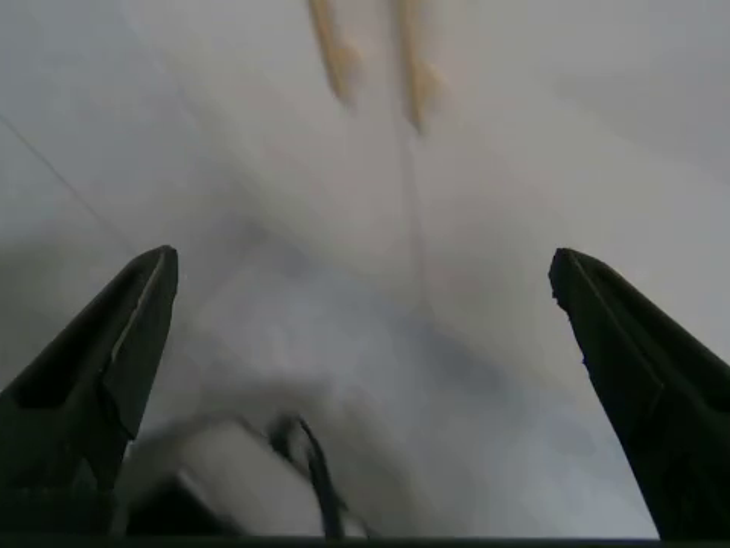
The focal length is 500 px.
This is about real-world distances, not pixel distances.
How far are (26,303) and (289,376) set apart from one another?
0.442 meters

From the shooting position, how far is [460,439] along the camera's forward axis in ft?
2.612

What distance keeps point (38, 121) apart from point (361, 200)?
43.1 cm

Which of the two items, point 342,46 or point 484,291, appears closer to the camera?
point 342,46

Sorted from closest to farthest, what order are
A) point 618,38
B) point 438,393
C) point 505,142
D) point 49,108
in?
1. point 618,38
2. point 505,142
3. point 49,108
4. point 438,393

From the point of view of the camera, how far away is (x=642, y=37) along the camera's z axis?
0.285 metres

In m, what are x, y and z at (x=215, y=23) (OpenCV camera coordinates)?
(-0.163, -0.272, 0.529)

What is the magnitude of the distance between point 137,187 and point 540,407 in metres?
0.725

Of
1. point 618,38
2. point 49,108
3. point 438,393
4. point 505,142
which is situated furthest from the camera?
point 438,393

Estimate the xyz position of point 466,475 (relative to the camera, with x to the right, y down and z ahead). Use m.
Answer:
(0.152, 0.306, 0.768)

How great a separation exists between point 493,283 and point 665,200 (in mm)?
259

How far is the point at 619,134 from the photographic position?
0.348 meters

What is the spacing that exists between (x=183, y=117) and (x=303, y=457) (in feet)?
1.801

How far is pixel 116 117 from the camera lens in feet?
2.284

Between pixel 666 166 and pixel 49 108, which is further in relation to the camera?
pixel 49 108

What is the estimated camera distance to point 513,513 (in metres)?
0.731

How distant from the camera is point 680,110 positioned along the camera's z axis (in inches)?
12.15

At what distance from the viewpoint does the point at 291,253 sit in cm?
104.3

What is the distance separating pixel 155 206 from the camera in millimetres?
818

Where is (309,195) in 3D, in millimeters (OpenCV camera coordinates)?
(-84, -116, 734)

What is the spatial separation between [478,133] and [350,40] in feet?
0.439

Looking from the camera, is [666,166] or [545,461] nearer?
[666,166]

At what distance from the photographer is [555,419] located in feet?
2.568
